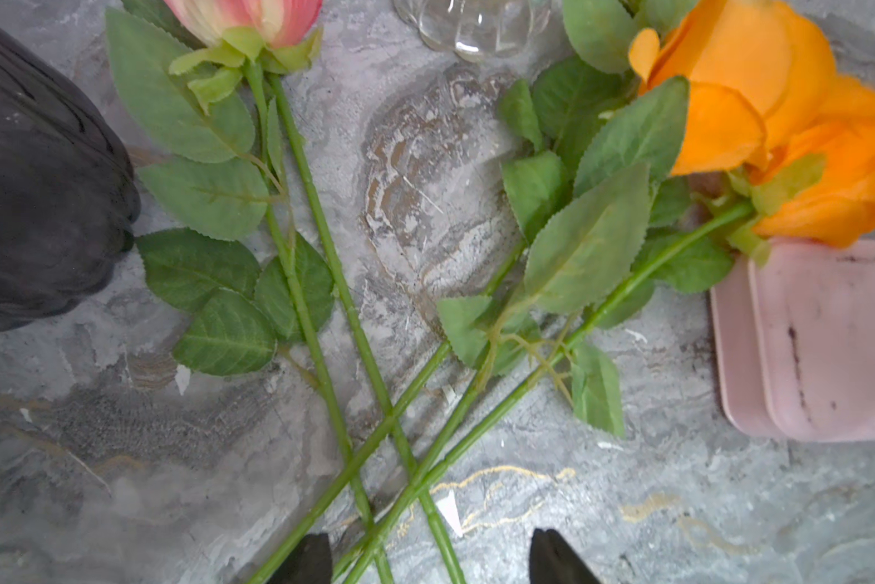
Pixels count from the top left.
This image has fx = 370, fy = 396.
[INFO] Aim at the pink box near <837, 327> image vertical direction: Up
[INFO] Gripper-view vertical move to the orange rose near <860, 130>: Up
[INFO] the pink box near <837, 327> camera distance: 17.0 cm
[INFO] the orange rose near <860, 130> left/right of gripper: Right
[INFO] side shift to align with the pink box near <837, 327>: 18.6 cm right
